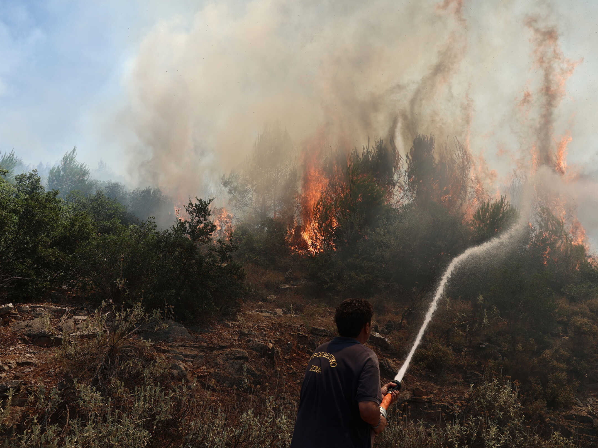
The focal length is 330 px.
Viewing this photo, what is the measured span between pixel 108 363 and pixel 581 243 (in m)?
21.0

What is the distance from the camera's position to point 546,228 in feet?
52.2

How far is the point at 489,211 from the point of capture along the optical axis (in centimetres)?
1534

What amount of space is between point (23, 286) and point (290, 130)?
1215 centimetres

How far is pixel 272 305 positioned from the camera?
10.8 metres

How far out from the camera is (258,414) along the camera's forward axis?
5.64m

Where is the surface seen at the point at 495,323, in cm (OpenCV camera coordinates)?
(631, 318, 1046)

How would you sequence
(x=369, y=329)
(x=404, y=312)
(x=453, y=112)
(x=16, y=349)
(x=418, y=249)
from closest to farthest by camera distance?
(x=369, y=329)
(x=16, y=349)
(x=404, y=312)
(x=418, y=249)
(x=453, y=112)

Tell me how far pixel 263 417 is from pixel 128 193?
16.5 metres

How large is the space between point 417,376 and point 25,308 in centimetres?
911

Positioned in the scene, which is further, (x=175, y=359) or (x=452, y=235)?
(x=452, y=235)

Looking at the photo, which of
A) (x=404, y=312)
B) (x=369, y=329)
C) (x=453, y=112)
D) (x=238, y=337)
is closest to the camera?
(x=369, y=329)

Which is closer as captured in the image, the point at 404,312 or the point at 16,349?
the point at 16,349

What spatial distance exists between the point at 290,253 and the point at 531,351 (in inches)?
355

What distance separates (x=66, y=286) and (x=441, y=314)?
1131cm

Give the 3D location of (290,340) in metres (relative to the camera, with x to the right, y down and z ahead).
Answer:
(-0.22, 2.97, 8.55)

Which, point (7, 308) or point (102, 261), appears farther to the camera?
point (102, 261)

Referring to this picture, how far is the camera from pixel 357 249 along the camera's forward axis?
14447 millimetres

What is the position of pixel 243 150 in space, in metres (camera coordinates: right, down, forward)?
(-2.79, -3.75, 17.14)

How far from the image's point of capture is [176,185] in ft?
66.6

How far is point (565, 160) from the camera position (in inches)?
670

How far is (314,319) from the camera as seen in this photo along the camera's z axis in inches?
403

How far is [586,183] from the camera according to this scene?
17878mm
